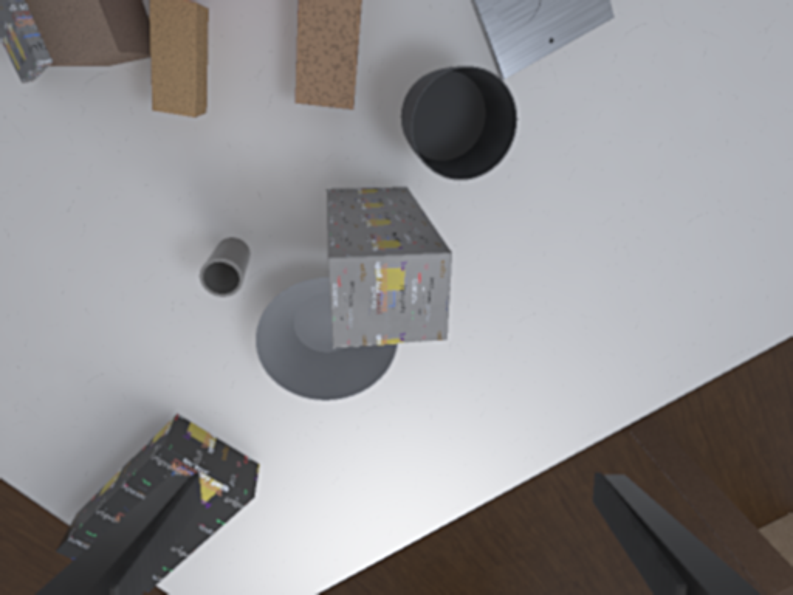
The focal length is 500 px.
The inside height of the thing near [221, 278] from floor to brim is 7 centimeters.
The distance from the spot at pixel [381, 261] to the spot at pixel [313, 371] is 29 centimeters.
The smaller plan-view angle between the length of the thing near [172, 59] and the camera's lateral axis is 80°.
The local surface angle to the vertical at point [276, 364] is 37°.
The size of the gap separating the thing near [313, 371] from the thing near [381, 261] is 1 centimeter.
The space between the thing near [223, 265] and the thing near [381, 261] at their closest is 9 centimeters.
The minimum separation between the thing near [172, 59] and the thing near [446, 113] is 19 centimeters.
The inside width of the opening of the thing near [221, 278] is 4 centimeters.
